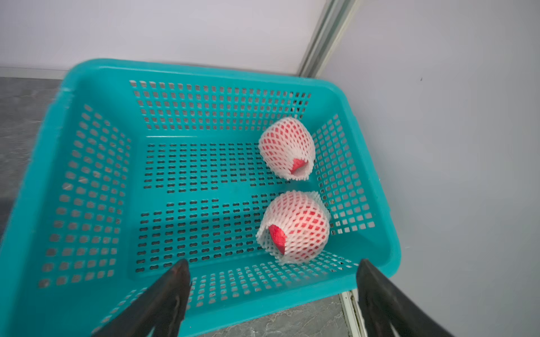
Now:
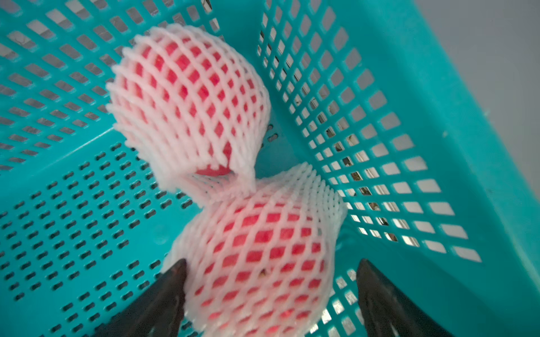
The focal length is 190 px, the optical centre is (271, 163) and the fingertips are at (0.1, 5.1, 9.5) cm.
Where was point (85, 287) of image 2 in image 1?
[185, 198]
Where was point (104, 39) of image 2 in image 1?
[253, 109]
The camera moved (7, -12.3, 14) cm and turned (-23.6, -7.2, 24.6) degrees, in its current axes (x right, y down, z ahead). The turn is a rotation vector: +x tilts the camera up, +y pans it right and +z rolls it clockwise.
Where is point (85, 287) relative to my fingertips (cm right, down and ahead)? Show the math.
Same point in image 1: (185, 198)
Lens distortion: small
Corrected for the turn = (185, 198) rotated by (23.6, 7.2, -24.6) degrees = (218, 147)
Parallax in y = 147 − 287 = -140 px
Pixels from centre = 147 − 163 = -16 px
Depth = (focal length × move down − pixels from centre × move ahead) ÷ parallax = (190 × (-12.3) − (-16) × 14) ÷ (-140) = (-2337 − (-224)) ÷ (-140) = -2113 ÷ (-140) = 15.1 cm
Right of the camera ≈ -14.9 cm
Down from the camera ≈ 9.2 cm
Offset = (right, down, depth) − fingertips = (-14.9, 9.2, 15.1) − (0.1, 5.1, 9.5) = (-15.0, 4.1, 5.6) cm
Would closing now pinch that exact spot? no
